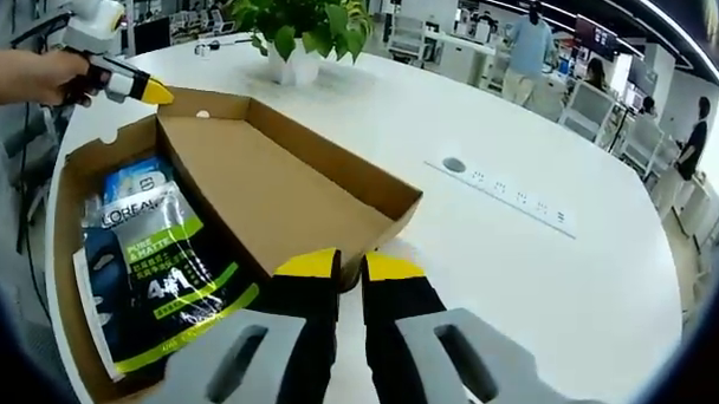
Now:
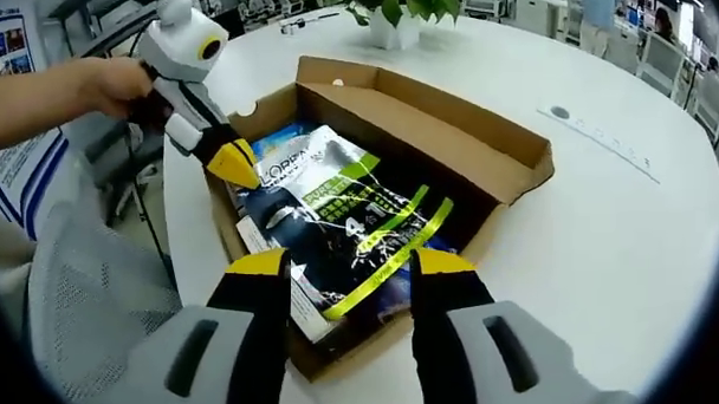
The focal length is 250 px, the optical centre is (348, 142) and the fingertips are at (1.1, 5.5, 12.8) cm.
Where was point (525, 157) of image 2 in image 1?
[390, 209]
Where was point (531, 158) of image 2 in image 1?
[397, 210]
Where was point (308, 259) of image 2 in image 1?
[114, 310]
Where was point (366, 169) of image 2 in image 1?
[185, 234]
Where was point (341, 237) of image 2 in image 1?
[142, 297]
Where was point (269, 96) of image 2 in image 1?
[130, 125]
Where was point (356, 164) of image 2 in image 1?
[179, 226]
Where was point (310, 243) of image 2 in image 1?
[118, 296]
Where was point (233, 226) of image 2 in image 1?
[70, 256]
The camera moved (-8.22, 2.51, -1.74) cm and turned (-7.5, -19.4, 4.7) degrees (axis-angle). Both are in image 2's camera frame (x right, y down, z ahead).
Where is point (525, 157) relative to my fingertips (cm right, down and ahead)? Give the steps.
Same point in image 1: (390, 209)
Lens distortion: too large to triangulate
Depth by eye ~ 23.8 cm
Right of the camera ~ 20.6 cm
Down from the camera ~ 1.8 cm
From the fingertips = (right, down, depth) - fingertips = (20.6, 1.8, 23.8) - (1.1, 5.5, 12.8) = (19.5, -3.7, 11.0) cm
If I closed now, would that point be between the fingertips? no
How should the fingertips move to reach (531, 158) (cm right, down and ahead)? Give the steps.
Same point in image 1: (397, 210)
Lens distortion: too large to triangulate
Depth by eye ~ 23.2 cm
Right of the camera ~ 21.1 cm
Down from the camera ~ 1.9 cm
From the fingertips = (right, down, depth) - fingertips = (21.1, 1.9, 23.2) - (1.1, 5.5, 12.8) = (20.0, -3.6, 10.4) cm
If I closed now, would that point be between the fingertips? no
